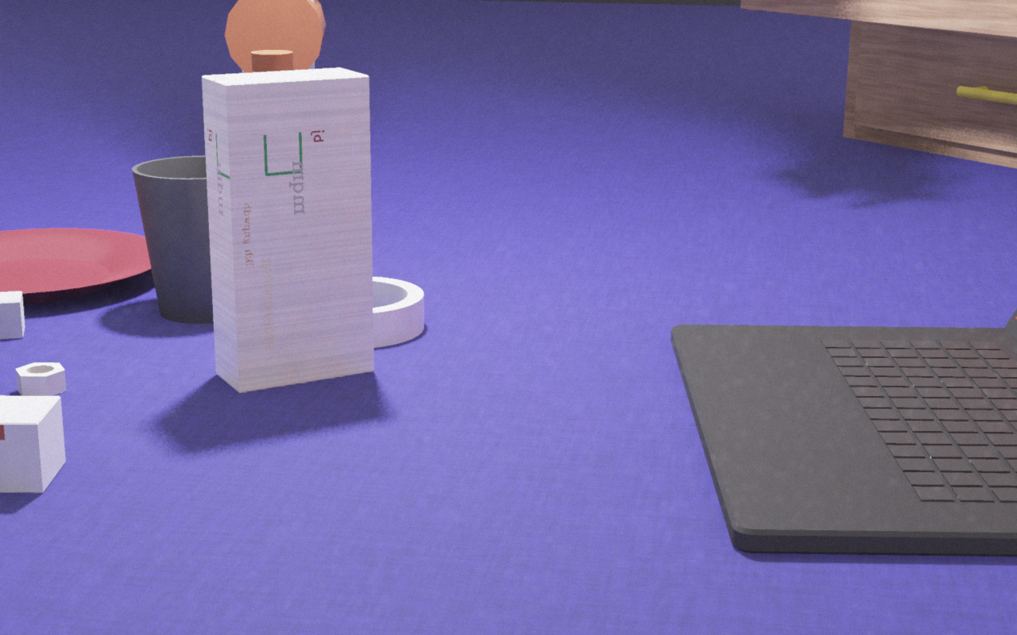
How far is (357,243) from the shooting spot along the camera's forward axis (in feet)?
3.043

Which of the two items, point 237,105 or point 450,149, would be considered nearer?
point 237,105

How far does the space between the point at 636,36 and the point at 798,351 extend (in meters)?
2.090

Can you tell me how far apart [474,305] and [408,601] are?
0.468 meters

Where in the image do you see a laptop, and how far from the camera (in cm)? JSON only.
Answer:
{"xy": [858, 436], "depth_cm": 81.9}

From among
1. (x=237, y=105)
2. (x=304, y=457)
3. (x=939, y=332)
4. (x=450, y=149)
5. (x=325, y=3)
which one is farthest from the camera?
(x=325, y=3)

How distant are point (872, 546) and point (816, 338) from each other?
12.10 inches

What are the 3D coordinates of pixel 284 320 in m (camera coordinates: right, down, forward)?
(-0.134, 0.002, 0.916)

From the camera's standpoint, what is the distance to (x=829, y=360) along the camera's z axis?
3.105 ft

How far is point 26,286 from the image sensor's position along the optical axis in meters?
1.129

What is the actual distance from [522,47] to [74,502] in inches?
82.97

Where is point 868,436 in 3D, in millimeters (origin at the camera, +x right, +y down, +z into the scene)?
(193, 64, 818)

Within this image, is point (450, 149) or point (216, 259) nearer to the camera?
point (216, 259)

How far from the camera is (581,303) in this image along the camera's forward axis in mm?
1113

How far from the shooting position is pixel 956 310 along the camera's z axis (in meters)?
1.102

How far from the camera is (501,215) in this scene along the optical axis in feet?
4.587

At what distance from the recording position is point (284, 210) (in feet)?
2.948

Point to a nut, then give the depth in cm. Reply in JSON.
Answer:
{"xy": [40, 379], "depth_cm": 90.0}

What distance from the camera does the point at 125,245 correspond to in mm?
1214
